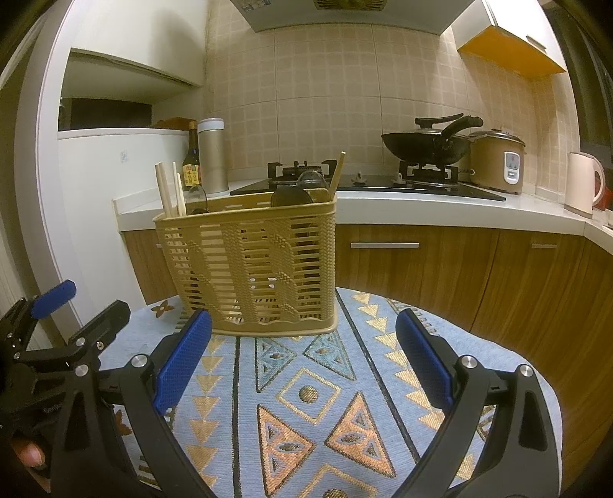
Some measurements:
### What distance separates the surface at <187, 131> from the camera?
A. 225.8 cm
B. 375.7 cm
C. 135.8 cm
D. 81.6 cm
D.

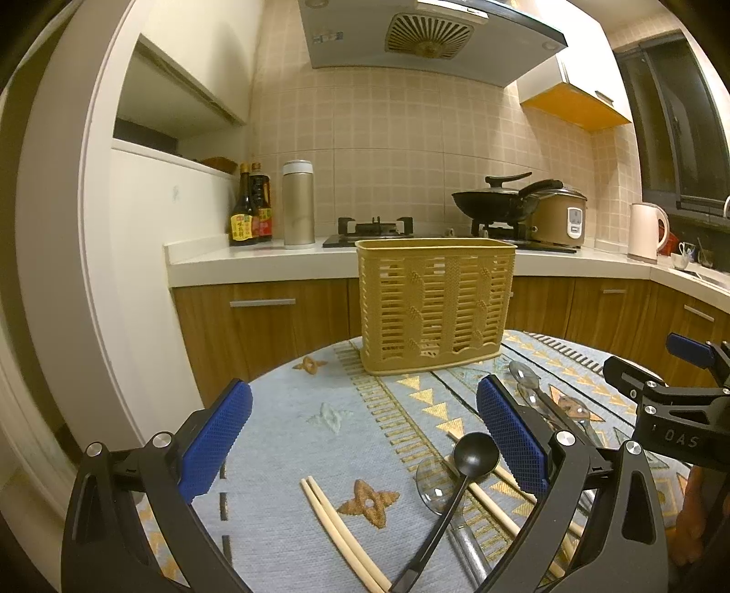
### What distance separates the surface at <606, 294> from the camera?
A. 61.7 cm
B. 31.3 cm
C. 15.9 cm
A.

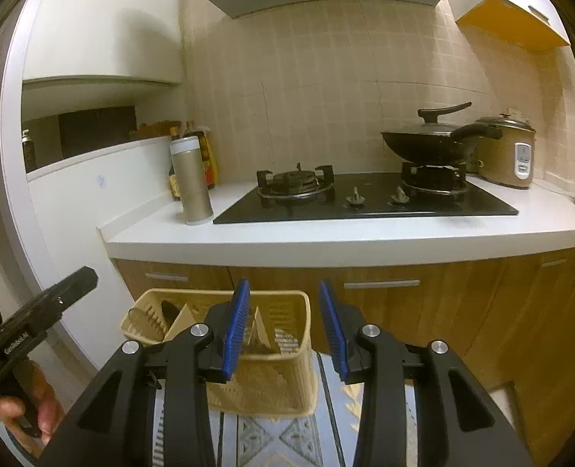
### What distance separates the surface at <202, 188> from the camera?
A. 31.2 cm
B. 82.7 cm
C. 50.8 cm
C.

